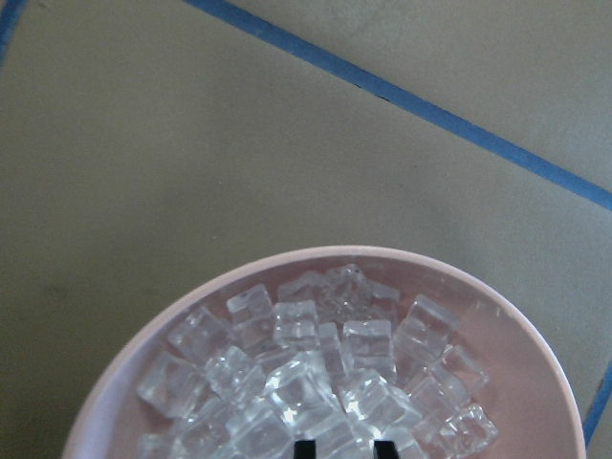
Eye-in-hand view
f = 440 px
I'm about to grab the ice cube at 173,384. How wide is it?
26 mm
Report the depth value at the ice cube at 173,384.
198 mm
